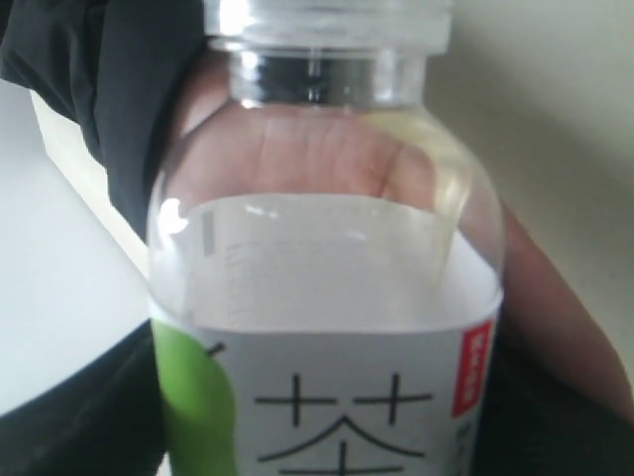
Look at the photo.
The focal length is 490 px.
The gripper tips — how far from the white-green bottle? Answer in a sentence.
The Euclidean distance from the gripper fingertips to the white-green bottle is 4.2 cm.
